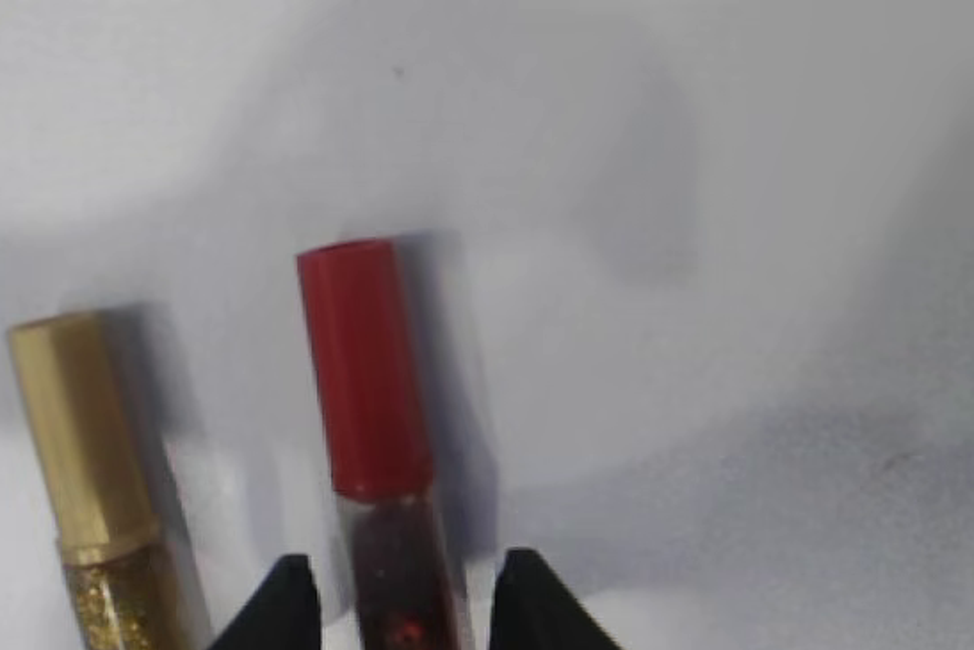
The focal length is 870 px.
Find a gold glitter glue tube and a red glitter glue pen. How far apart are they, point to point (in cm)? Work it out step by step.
Gold glitter glue tube: at (121, 579), depth ≈ 11.8 cm
Red glitter glue pen: at (351, 285), depth ≈ 10.7 cm
Offset in the image plane ≈ 5.0 cm
Depth offset = 11.8 - 10.7 = 1.1 cm
Distance = sqrt(offset in the image plane^2 + depth offset^2) = sqrt(5.0^2 + 1.1^2) = 5.1 cm
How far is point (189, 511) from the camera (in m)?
0.128
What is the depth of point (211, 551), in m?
0.129
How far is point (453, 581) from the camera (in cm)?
12.7
